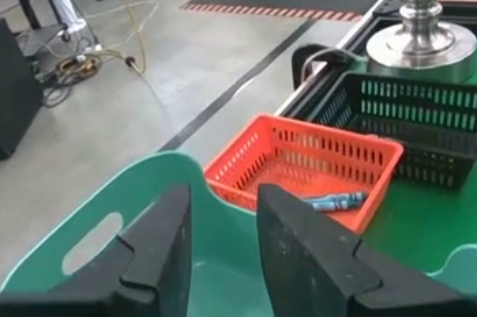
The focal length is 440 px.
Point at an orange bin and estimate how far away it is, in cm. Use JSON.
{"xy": [315, 159], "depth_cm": 45.7}
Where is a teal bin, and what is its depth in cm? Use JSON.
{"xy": [228, 304], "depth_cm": 36.4}
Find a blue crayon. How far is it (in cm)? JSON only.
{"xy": [342, 202], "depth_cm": 41.4}
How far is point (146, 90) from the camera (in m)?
2.563
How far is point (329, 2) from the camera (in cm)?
288.6
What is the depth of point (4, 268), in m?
1.681
